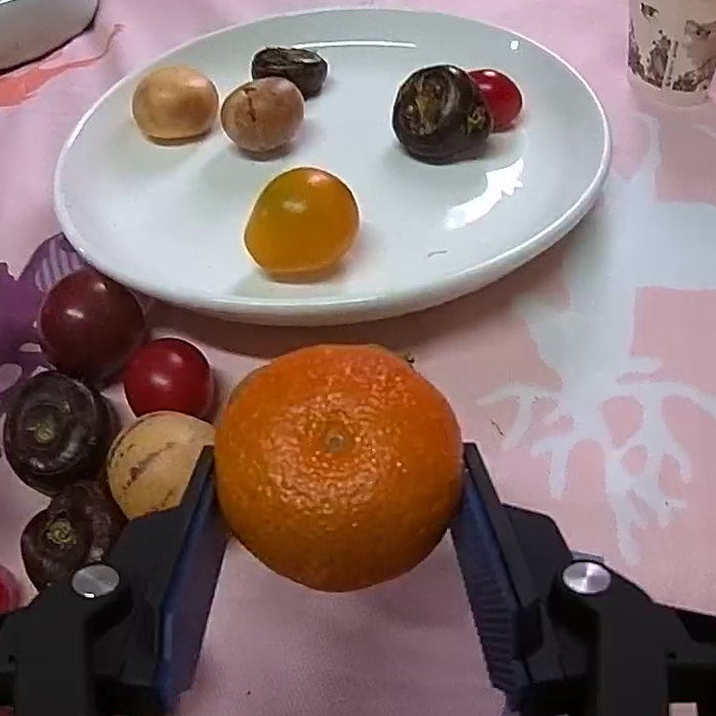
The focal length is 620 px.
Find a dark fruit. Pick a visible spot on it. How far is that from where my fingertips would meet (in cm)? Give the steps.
Where the fingertips would meet: at (349, 475), depth ~ 12.9 cm
Dark fruit: at (440, 115), depth ~ 26.7 cm
Ahead = object depth - fingertip depth = 26.7 - 12.9 = 13.8 cm
Right of the fingertips ~ 4.2 cm
Down from the fingertips ~ -12.1 cm
Straight-line distance = sqrt(ahead**2 + right**2 + down**2) = sqrt(13.8**2 + 4.2**2 + (-12.1)**2) = 18.8 cm
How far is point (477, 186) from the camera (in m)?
0.27
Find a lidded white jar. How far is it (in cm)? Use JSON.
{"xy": [22, 4], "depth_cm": 41.0}
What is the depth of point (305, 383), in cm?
10.7
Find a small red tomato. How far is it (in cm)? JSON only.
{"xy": [498, 96], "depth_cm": 28.5}
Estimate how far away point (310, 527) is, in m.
0.10
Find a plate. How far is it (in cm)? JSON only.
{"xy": [149, 242], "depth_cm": 26.1}
